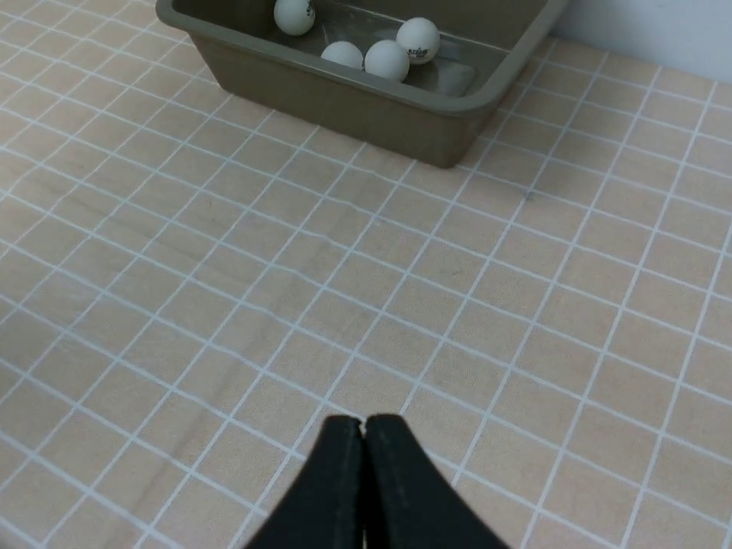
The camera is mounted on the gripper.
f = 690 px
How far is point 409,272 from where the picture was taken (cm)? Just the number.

50.8

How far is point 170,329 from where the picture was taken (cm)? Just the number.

48.5

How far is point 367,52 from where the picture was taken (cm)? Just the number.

61.4

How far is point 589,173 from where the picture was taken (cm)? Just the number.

56.1

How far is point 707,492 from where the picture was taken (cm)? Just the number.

40.3

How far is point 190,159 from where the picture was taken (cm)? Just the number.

59.1

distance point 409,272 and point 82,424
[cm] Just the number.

24.6

